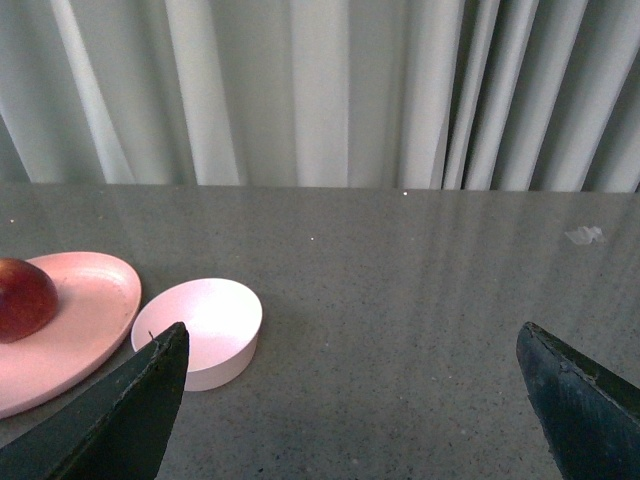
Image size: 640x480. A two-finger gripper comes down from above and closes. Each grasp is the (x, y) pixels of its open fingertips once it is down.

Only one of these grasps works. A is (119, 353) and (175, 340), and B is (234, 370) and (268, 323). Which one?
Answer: A

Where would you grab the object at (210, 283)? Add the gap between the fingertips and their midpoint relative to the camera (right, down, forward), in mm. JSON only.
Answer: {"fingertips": [[221, 339], [285, 350]], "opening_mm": 66, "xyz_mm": [-67, 99, 394]}

